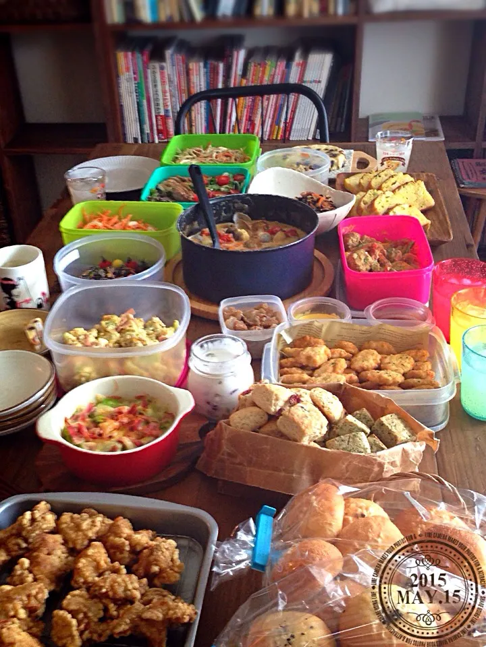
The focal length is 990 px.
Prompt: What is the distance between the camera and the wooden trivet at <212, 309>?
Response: 56.5 in

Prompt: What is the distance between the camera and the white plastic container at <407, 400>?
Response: 47.3 in

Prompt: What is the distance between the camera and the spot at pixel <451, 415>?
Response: 49.0 in

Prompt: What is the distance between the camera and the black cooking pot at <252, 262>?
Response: 54.5 in

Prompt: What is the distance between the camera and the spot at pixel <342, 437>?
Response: 44.1 in

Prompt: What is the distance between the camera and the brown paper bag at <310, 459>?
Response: 43.5 in

